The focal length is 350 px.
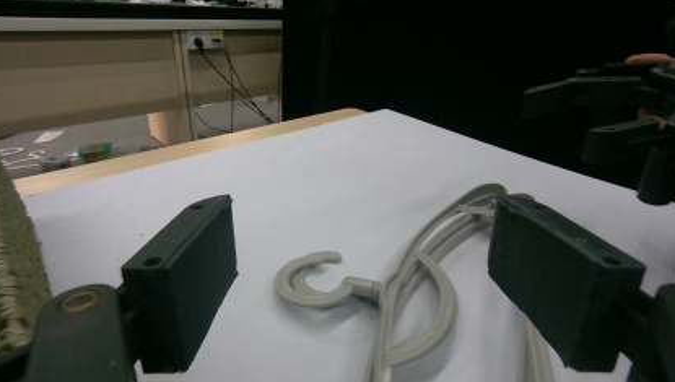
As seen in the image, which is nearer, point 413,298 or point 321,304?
point 321,304

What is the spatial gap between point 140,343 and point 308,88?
5.362 feet

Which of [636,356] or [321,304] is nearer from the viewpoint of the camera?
[636,356]

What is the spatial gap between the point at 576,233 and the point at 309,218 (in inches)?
12.36

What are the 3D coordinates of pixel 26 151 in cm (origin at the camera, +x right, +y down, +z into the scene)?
(-169.7, -21.4, 189.9)

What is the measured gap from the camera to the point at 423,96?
1221 millimetres

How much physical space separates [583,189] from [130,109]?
1.710 metres

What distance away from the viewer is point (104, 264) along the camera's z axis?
0.292 meters

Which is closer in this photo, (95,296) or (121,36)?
(95,296)

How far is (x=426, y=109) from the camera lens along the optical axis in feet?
4.015

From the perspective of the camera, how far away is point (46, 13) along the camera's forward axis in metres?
1.205

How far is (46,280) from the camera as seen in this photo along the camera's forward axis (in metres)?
0.258

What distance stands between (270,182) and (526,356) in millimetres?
316

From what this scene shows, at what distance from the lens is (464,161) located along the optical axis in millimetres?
544

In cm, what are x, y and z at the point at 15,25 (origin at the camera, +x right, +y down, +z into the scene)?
(-106.6, -54.9, 115.5)

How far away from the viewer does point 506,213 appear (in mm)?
92

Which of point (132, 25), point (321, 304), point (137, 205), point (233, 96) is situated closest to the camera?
point (321, 304)

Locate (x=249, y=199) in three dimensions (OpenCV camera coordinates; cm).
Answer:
(-10.1, 0.9, 40.4)

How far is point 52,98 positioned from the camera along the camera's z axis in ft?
4.469

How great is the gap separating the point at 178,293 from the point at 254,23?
6.063ft

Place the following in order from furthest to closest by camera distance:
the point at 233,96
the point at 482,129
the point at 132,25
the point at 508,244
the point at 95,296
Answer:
the point at 233,96, the point at 132,25, the point at 482,129, the point at 508,244, the point at 95,296

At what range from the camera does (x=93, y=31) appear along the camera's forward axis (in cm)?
134.1

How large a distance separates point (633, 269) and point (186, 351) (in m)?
0.087
